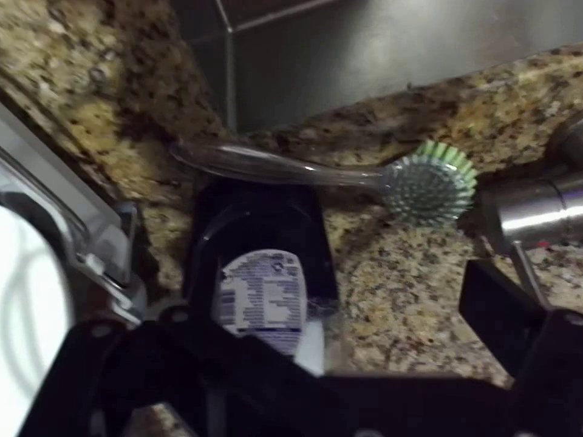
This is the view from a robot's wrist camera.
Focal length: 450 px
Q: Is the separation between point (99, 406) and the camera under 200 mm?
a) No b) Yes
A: b) Yes
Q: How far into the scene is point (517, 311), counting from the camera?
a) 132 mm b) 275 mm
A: a) 132 mm
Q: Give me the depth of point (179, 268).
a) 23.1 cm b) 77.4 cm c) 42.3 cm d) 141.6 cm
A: c) 42.3 cm
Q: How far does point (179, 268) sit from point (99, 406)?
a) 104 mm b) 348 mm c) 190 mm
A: b) 348 mm
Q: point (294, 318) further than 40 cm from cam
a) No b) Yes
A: a) No
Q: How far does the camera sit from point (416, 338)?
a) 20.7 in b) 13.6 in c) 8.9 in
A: b) 13.6 in
